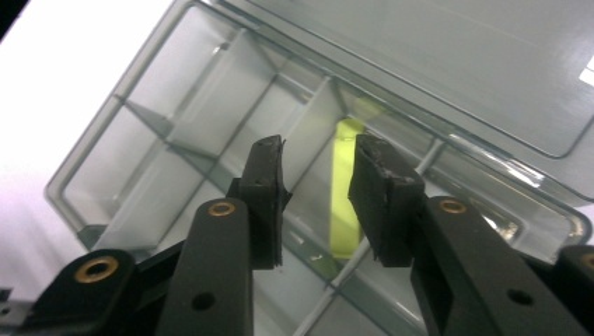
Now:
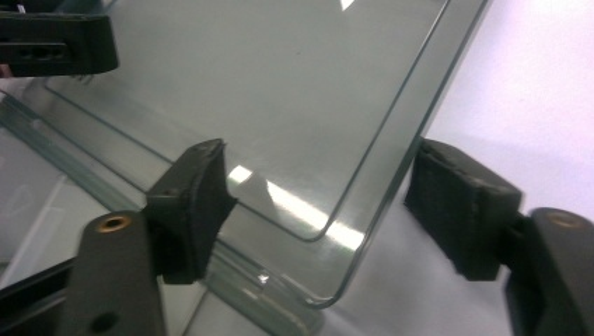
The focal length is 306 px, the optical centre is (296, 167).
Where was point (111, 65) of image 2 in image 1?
moved
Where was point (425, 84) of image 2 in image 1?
out of view
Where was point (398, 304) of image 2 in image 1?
out of view
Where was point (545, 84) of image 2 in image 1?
out of view
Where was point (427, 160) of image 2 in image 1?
on the gripper
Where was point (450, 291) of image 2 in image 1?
out of view
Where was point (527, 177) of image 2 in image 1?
out of view
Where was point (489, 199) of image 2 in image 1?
on the gripper
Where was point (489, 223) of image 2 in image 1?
on the gripper
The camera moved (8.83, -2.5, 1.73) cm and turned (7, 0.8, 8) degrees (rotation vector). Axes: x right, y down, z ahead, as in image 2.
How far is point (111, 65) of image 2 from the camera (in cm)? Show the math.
Same point in image 1: it moved, so can't triangulate
Depth ≈ 14.0 cm
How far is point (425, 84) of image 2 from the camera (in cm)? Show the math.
Same point in image 1: out of view, so can't triangulate
Depth ≈ 11.4 cm
